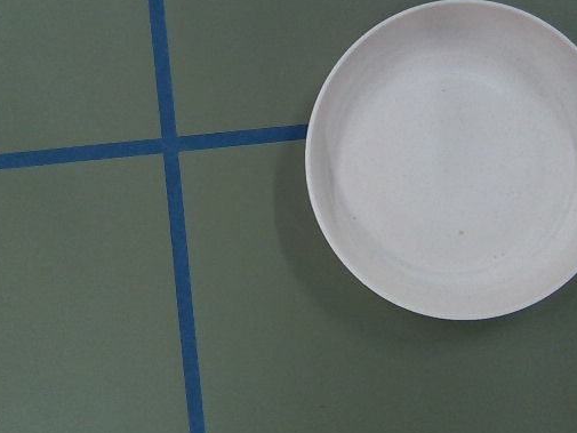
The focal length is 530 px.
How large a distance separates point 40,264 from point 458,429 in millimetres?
299

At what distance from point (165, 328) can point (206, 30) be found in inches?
7.90

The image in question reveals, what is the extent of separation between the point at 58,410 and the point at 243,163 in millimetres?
203

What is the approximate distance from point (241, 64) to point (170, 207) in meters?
0.107

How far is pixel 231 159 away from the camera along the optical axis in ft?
1.164

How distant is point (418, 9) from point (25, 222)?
289 millimetres

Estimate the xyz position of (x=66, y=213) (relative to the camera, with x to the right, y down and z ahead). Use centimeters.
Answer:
(-14.6, -0.2, 35.2)

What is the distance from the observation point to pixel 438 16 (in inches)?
13.27

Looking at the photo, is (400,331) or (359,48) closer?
(359,48)

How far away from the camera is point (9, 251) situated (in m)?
0.352

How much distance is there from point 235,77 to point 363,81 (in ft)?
0.279

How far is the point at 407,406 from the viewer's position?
35.5 centimetres

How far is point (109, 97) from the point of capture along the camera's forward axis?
0.354 m

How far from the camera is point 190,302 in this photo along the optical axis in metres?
0.354

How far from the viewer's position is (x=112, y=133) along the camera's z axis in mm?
354

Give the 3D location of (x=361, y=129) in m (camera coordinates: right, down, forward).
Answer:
(0.048, -0.058, 0.350)

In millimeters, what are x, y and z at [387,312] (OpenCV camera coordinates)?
(67, 64, 355)

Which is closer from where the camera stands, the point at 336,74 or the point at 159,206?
the point at 336,74

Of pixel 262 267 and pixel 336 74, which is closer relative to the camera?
pixel 336 74

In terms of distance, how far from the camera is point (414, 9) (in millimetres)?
332

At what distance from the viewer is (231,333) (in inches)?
13.93
